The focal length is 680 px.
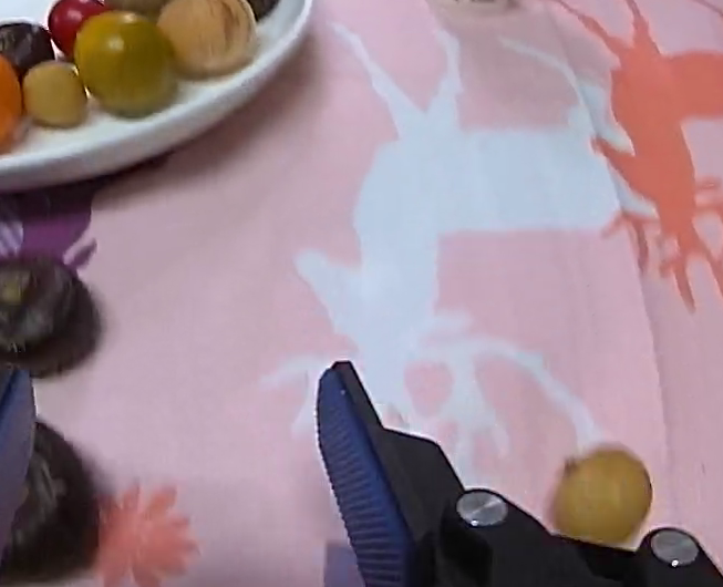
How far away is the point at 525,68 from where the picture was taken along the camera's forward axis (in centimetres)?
30.1

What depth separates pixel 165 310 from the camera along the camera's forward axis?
8.35 inches

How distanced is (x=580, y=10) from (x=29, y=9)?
306 mm

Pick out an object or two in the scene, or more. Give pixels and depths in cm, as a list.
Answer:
- pale yellow fruit (605, 493): 16.4 cm
- white plate (155, 129): 21.6 cm
- dark brown fruit (29, 316): 18.3 cm

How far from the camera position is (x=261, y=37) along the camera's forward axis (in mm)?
300

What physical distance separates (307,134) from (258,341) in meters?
0.100

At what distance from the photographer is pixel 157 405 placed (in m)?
0.191

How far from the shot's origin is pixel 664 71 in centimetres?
29.9

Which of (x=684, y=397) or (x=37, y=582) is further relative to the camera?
(x=684, y=397)

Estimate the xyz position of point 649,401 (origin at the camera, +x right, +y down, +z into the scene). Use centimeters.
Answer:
(9.2, 3.5, 19.9)

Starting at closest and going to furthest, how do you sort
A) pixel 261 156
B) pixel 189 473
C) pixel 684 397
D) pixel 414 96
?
pixel 189 473 < pixel 684 397 < pixel 261 156 < pixel 414 96

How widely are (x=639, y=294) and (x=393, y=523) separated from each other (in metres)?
0.165

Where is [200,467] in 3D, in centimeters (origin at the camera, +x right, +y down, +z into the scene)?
(-4.2, 4.9, 18.1)

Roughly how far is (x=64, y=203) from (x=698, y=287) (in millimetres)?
234

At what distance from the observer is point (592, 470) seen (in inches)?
6.66

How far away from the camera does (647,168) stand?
0.258m

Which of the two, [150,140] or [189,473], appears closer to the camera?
[189,473]

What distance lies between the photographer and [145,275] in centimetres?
21.9
